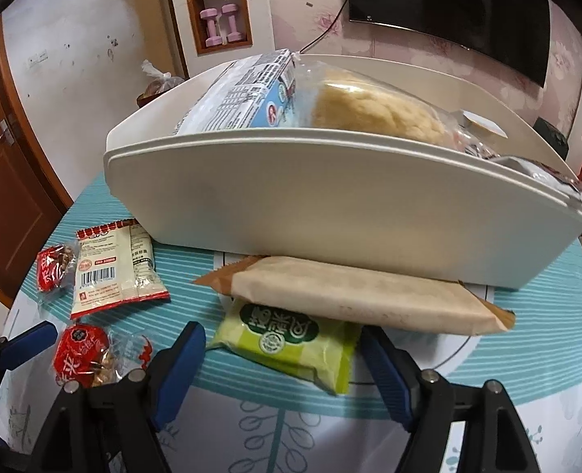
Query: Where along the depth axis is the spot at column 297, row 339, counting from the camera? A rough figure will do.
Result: approx. 11 cm
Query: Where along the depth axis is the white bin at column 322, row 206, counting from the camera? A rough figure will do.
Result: approx. 11 cm
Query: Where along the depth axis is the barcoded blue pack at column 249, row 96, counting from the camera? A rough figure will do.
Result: approx. 14 cm
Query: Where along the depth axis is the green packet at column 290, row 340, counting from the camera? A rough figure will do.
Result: approx. 11 cm
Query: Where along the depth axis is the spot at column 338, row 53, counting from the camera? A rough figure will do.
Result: approx. 94 cm
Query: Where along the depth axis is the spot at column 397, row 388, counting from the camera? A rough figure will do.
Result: approx. 7 cm
